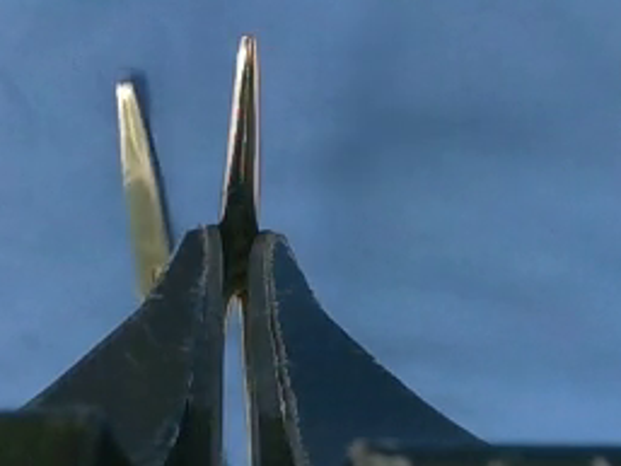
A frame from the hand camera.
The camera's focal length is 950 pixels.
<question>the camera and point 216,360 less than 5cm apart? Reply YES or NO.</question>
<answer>NO</answer>
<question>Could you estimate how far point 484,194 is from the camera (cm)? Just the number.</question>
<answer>18.7</answer>
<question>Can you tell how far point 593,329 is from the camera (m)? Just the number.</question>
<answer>0.202</answer>
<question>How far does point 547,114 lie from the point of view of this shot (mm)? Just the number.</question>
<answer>176</answer>
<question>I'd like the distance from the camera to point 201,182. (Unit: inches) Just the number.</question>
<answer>7.6</answer>
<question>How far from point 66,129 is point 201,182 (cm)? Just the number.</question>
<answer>3.0</answer>
